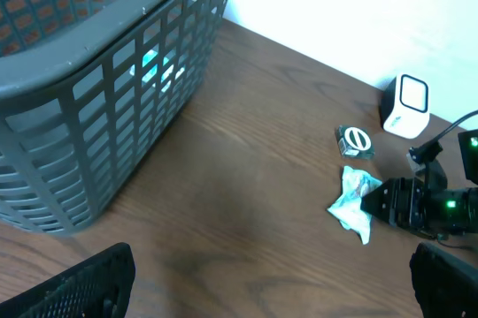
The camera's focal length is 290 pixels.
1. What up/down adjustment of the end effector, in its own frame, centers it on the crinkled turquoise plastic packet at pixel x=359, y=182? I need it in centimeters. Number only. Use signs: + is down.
17.6
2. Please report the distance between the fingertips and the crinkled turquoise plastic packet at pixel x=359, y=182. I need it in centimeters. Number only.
41.9
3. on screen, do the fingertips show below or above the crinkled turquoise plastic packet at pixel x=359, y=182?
below
